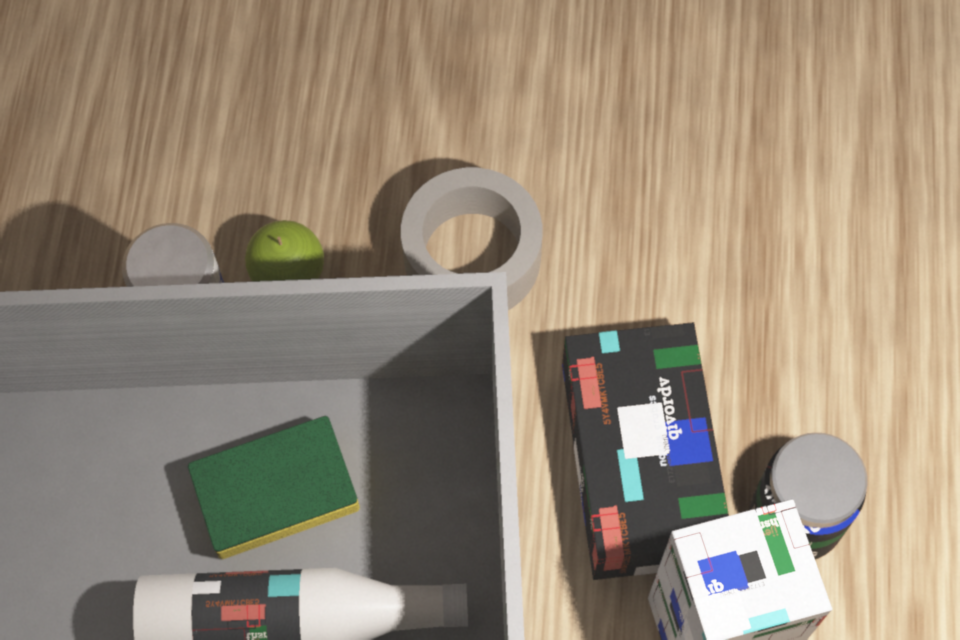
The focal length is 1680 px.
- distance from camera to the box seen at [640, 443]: 1.21 m
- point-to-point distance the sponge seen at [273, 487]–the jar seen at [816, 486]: 0.39 m
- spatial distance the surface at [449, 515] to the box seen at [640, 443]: 0.16 m
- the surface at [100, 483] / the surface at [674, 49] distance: 0.59 m
